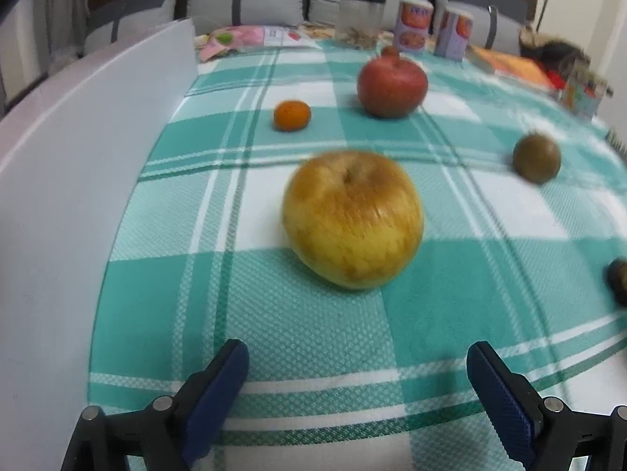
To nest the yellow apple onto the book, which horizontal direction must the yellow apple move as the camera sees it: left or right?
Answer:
Right.
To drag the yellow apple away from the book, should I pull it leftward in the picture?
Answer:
Yes.
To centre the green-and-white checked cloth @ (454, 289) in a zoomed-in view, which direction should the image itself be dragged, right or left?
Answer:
Left.
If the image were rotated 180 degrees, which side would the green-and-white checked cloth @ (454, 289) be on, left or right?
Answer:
Left.
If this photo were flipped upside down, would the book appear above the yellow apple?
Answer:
No.
